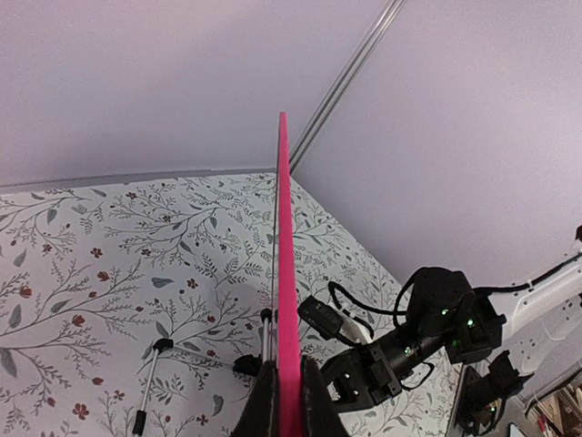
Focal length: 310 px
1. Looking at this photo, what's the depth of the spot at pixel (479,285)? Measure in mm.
675
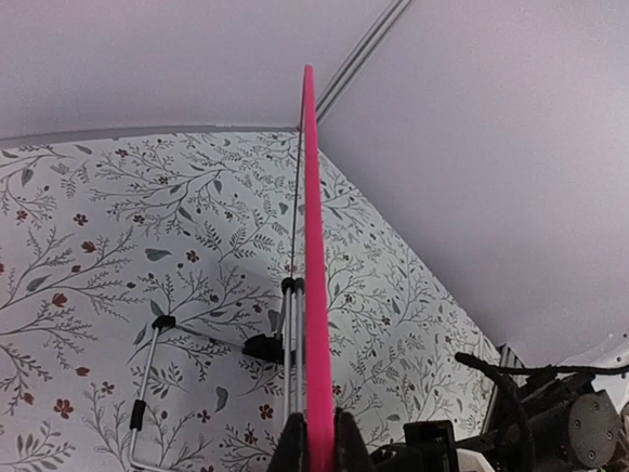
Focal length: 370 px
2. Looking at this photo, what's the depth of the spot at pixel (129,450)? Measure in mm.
243
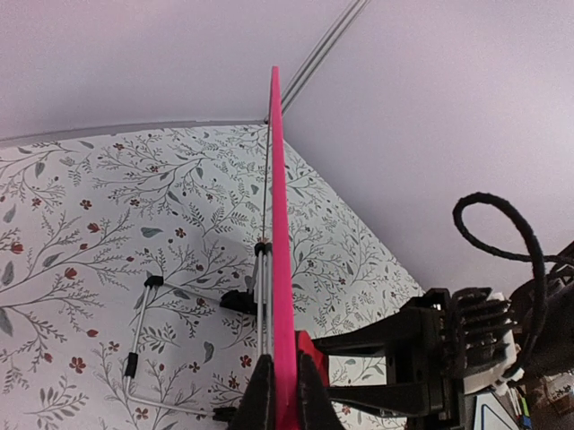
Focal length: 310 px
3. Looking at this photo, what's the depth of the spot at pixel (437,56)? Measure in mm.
635
